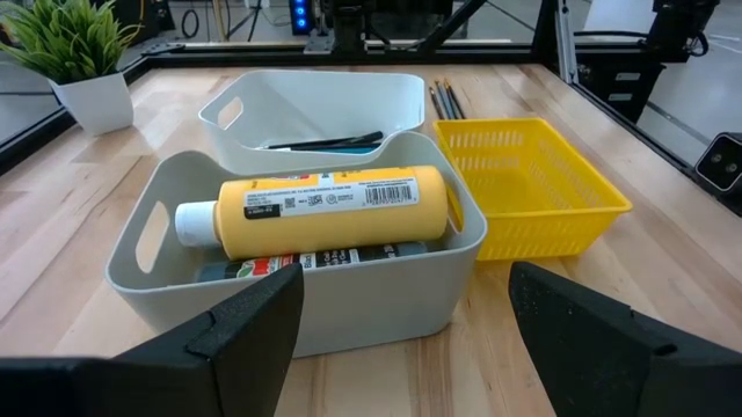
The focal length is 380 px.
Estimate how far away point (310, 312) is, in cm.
20.0
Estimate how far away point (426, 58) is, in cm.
68.6
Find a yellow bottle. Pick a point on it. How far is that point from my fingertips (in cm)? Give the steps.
Where the fingertips would meet: at (409, 277), depth ~ 11.0 cm
Yellow bottle: at (349, 209), depth ~ 22.0 cm
Ahead = object depth - fingertip depth = 22.0 - 11.0 = 11.0 cm
Right of the fingertips ~ -2.5 cm
Down from the fingertips ~ -2.1 cm
Straight-line distance = sqrt(ahead**2 + right**2 + down**2) = sqrt(11.0**2 + (-2.5)**2 + (-2.1)**2) = 11.5 cm
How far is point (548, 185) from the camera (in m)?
0.349
